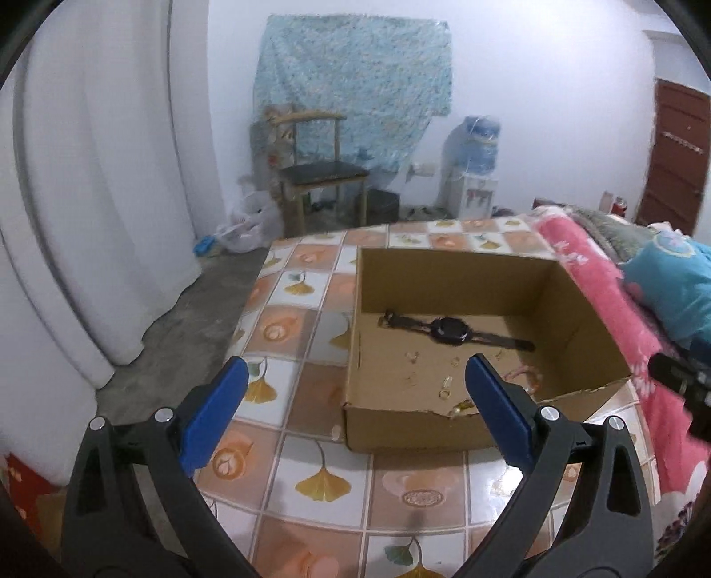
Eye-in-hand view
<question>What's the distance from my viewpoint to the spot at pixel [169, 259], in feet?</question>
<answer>3.8</answer>
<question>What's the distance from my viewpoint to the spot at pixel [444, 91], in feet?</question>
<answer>4.8</answer>
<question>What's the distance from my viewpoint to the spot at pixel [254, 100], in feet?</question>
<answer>5.0</answer>
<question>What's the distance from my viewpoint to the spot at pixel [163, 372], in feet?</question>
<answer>2.7</answer>
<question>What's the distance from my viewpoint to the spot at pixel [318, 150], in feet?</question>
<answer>5.8</answer>
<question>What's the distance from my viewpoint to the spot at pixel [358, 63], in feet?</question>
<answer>4.5</answer>
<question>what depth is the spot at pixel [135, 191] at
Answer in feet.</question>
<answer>2.9</answer>
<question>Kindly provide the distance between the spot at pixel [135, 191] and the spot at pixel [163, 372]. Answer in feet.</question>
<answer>2.6</answer>
